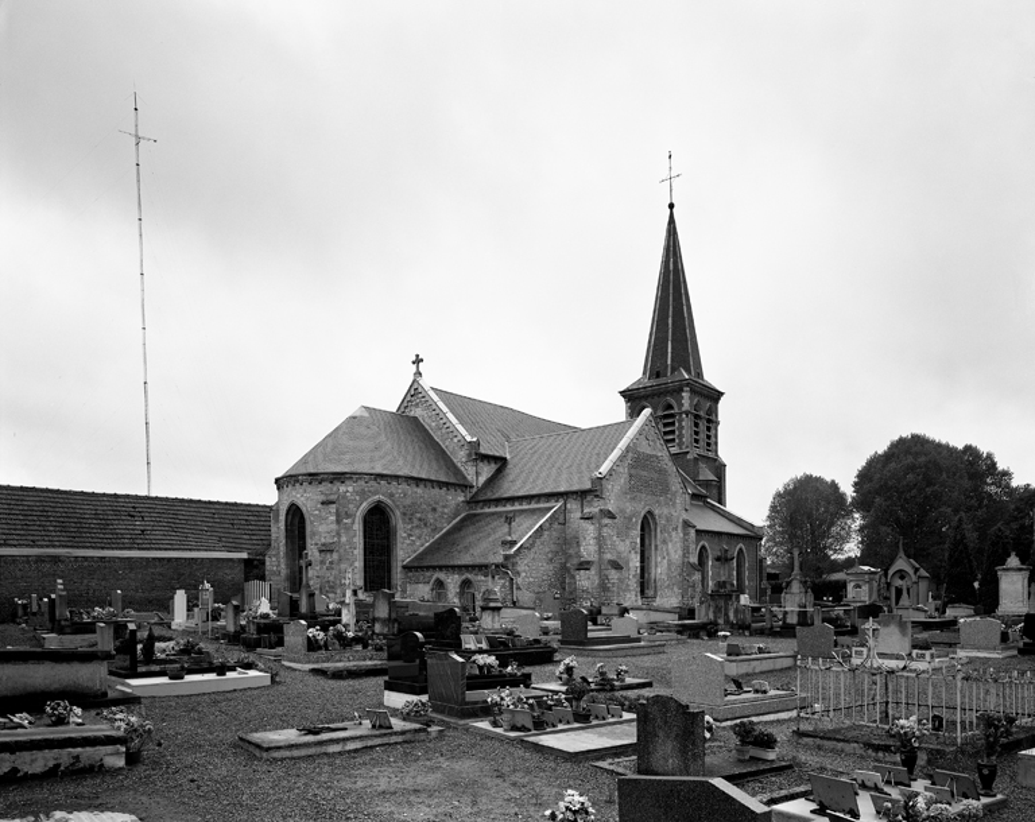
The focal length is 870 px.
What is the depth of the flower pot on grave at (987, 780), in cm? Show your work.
Edge pixels: (987, 761), (987, 795)
Actual size: about 31.8 cm
Size in pixels = 795 - 761 = 34 px
Distance = focal length * actual size / size in pixels = 870 * 31.8 / 34 = 813.7 cm
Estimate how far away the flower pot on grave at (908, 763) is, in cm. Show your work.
Edge pixels: (912, 746), (909, 779)
Actual size: about 33.5 cm
Size in pixels = sqrt((912 - 909)^2 + (779 - 746)^2) = 33 px
Distance = focal length * actual size / size in pixels = 870 * 33.5 / 33 = 883.2 cm
